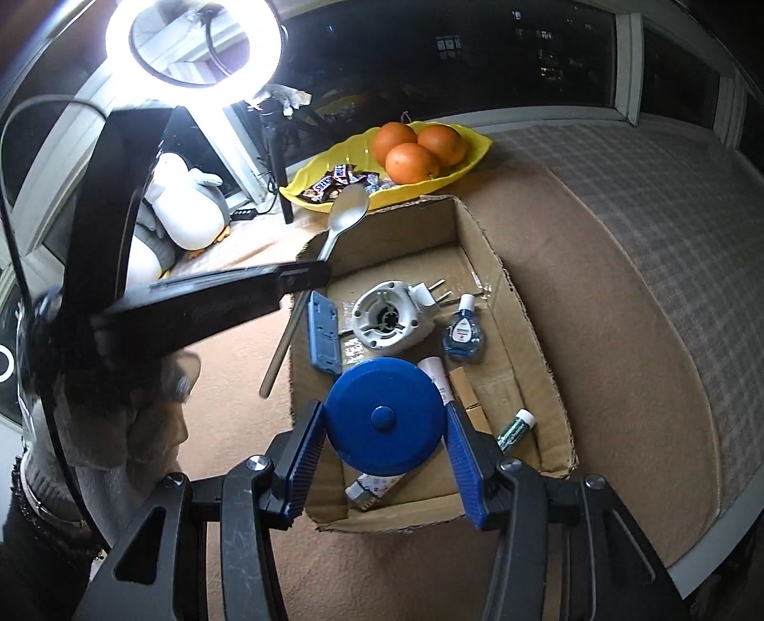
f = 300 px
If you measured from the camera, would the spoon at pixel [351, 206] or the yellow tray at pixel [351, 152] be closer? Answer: the spoon
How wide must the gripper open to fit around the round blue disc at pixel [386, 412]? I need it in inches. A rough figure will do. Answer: approximately 2 in
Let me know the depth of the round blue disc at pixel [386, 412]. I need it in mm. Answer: approximately 111 mm
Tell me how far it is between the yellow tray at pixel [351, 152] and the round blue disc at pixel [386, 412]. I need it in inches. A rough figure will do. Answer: approximately 18 in
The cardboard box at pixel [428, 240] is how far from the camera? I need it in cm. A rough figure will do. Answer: approximately 30 cm
